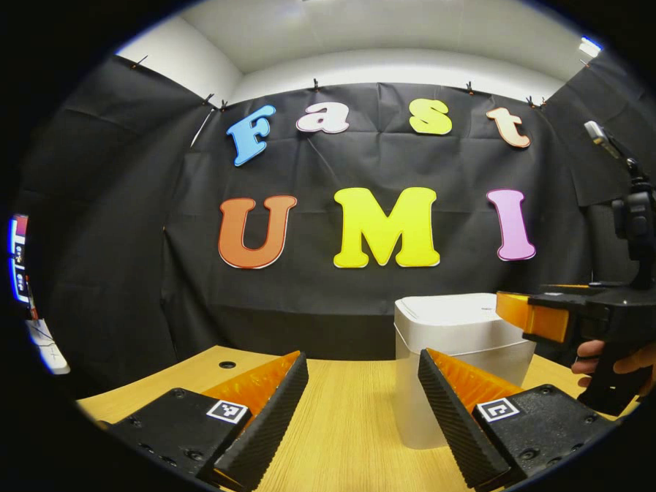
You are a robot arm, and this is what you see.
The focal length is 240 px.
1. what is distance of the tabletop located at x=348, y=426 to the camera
11.6 in, roughly.
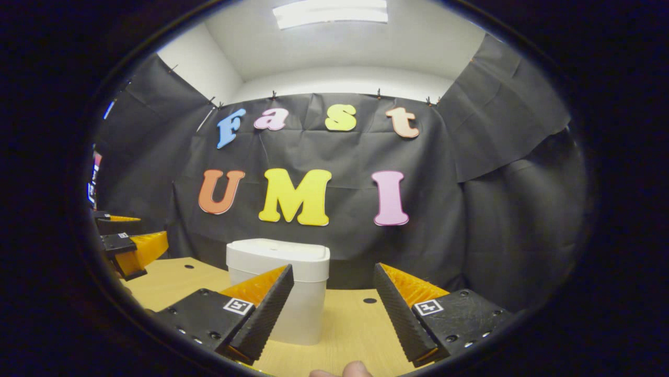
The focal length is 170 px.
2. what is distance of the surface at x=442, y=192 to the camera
29.5 in, roughly.
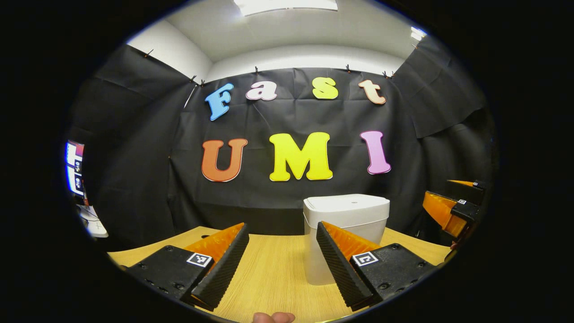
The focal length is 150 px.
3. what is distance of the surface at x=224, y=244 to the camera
3.6 in, roughly.
